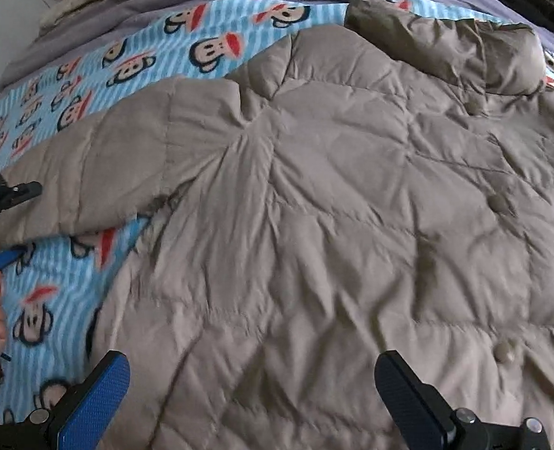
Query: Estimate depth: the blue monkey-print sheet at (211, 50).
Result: 351 millimeters.
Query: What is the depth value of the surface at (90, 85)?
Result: 381 millimeters.
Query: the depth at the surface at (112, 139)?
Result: 277 millimeters.
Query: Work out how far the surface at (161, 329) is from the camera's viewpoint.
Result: 194 millimeters.
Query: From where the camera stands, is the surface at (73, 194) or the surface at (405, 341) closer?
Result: The surface at (405, 341).
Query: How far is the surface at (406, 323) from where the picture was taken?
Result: 168 millimeters.
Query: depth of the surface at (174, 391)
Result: 175 millimeters.
